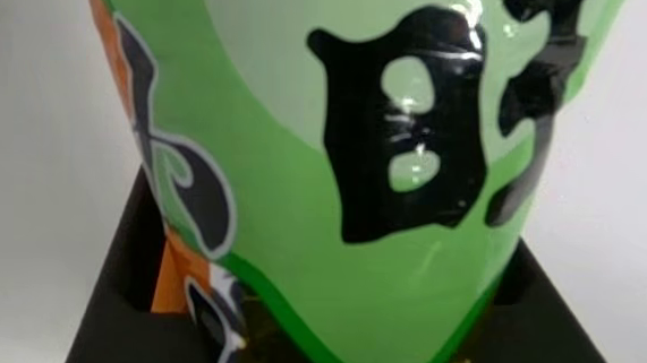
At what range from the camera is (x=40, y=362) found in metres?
0.26

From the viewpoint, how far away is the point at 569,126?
0.28 metres

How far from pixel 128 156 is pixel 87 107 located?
0.03 meters

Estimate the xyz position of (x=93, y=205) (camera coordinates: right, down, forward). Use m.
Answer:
(-0.087, 0.009, 0.270)

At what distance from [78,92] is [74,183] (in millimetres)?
37

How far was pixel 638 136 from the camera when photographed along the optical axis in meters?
0.28

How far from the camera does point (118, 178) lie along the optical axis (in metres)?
0.27

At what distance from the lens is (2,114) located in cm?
27.6

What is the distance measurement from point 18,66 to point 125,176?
6.5 cm

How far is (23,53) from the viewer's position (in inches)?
11.07

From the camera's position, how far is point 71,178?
0.892 feet

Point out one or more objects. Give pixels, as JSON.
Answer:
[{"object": "cookie", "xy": [366, 36]}]

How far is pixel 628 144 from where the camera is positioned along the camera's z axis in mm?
282

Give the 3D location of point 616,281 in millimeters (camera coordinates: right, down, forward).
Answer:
(101, 34, 271)
